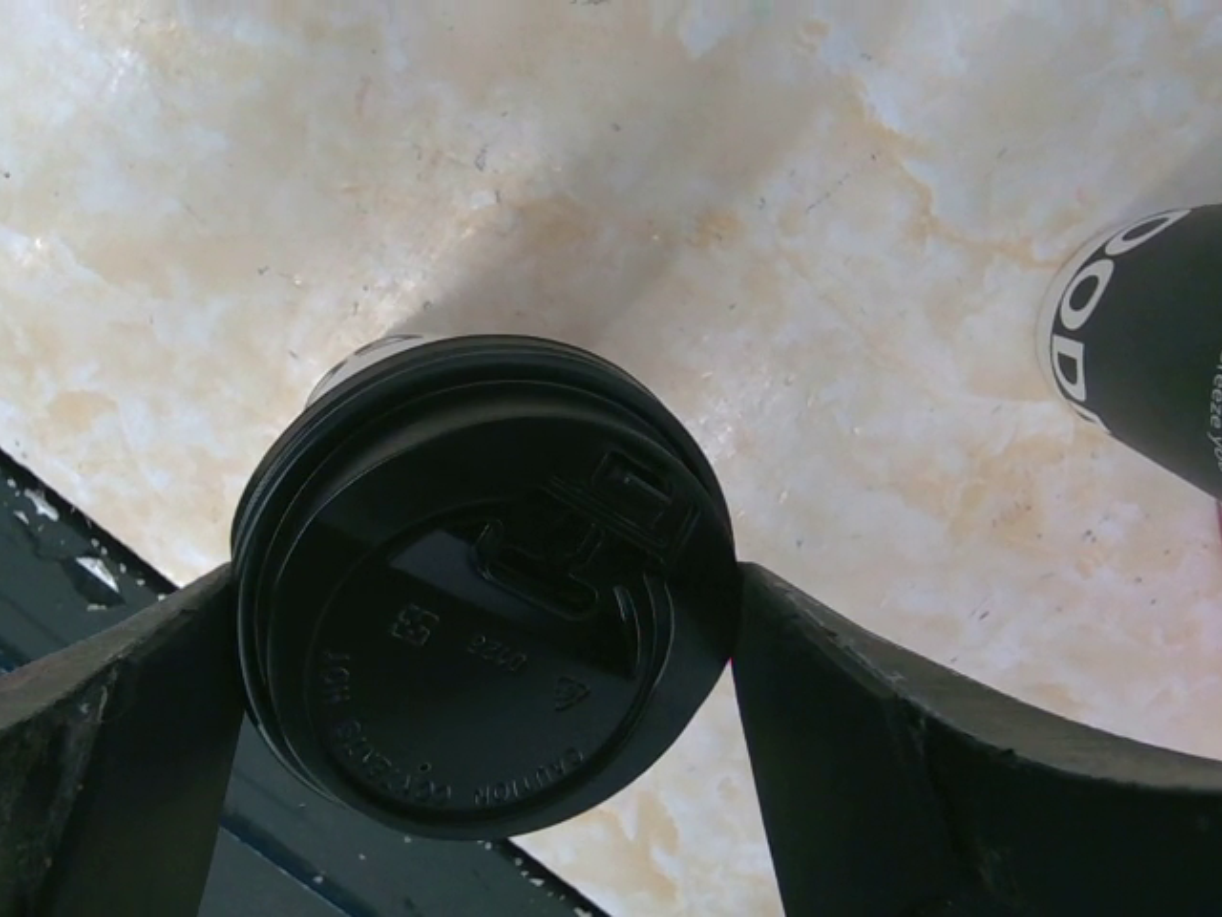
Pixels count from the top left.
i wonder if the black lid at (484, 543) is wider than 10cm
No.
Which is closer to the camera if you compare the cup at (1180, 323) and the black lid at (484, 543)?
The black lid.
